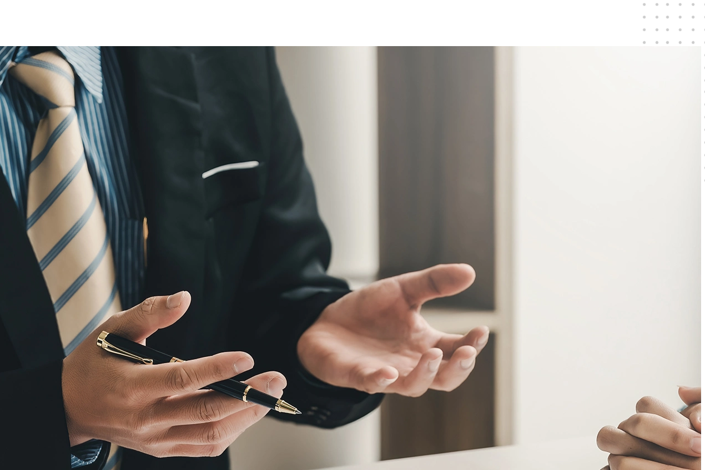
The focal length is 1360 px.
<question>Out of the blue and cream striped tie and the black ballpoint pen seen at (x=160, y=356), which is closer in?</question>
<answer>The black ballpoint pen.</answer>
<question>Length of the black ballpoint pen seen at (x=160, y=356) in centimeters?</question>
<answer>14.7 cm.</answer>
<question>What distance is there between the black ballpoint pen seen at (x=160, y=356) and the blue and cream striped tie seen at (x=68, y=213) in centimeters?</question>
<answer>34.0 cm.</answer>
